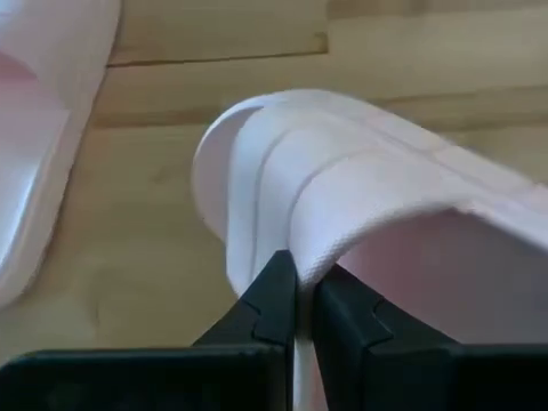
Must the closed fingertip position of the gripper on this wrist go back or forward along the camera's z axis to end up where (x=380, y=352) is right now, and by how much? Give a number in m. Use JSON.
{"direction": "back", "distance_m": 0.055}

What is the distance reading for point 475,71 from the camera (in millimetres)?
226

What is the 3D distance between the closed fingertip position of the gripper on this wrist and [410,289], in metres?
0.06

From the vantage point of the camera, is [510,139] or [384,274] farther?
[510,139]

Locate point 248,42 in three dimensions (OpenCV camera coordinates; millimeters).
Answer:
(-17, -108, 245)

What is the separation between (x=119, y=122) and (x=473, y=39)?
23.2 cm

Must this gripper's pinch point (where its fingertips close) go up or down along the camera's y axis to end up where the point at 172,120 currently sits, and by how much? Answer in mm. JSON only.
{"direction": "up", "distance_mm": 74}

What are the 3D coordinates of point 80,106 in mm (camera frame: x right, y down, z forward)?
(-130, -66, 248)

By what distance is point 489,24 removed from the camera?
231 millimetres

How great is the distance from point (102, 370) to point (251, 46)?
0.796ft

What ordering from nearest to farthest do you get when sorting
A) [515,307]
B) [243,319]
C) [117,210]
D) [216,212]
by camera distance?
[243,319] → [515,307] → [216,212] → [117,210]

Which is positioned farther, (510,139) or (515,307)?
(510,139)

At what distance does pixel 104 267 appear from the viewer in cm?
22.5

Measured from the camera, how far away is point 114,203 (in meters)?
0.23

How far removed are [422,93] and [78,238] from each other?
23.2cm

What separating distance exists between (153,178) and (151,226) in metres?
0.03

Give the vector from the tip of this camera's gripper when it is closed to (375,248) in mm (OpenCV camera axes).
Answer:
(29, -2, 34)

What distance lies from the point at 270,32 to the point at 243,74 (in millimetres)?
34

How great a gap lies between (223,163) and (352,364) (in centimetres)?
13.4

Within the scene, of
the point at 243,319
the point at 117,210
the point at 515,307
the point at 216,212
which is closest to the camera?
the point at 243,319

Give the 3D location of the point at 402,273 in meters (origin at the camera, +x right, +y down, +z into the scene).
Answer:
(0.049, 0.026, 0.142)

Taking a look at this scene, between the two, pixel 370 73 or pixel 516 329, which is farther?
pixel 370 73

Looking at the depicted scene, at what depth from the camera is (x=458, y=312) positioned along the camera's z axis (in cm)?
13.5

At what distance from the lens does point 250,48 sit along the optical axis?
9.62 inches

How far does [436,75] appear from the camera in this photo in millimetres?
229

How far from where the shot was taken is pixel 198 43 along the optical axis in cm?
24.9

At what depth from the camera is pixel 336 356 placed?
0.242 ft
